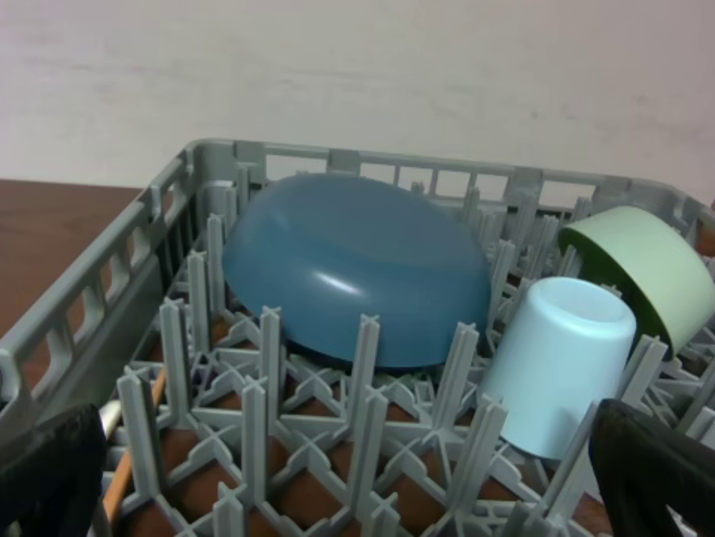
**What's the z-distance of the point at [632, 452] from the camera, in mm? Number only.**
86

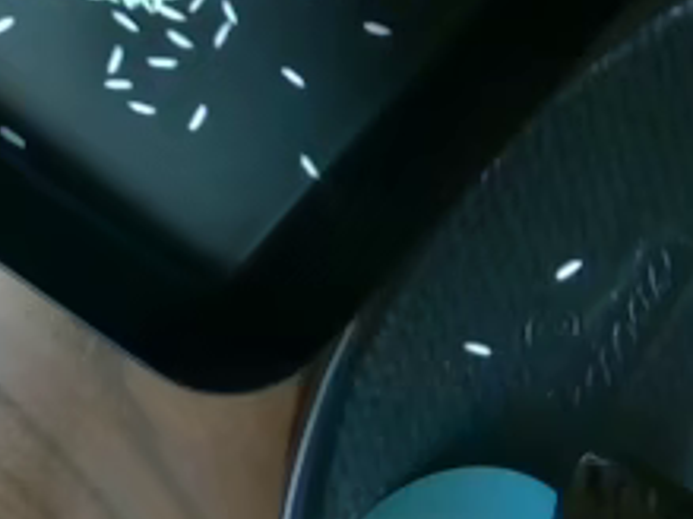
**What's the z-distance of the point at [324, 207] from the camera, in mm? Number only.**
251

